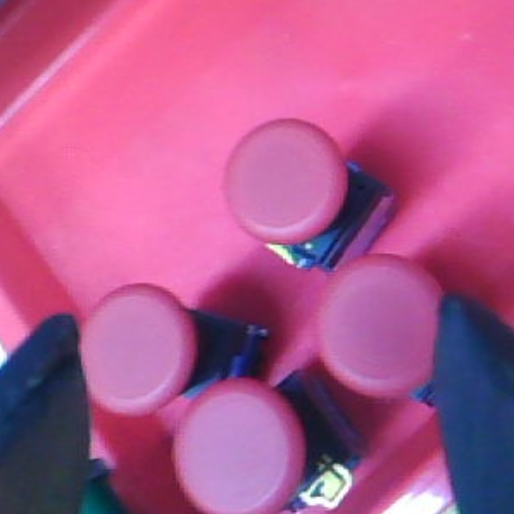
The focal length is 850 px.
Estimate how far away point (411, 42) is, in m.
0.33
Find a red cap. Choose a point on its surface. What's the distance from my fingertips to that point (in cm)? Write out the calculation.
Where the fingertips would meet: pixel (272, 371), depth ≈ 11.7 cm
Red cap: pixel (238, 438), depth ≈ 23.7 cm
Forward = object depth - fingertip depth = 23.7 - 11.7 = 12.0 cm
Right of the fingertips ≈ -0.6 cm
Down from the fingertips ≈ 5.1 cm
Straight-line distance = √(forward² + right² + down²) = √(12.0² + (-0.6)² + 5.1²) = 13.1 cm
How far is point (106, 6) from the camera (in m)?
0.37
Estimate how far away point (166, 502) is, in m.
0.30
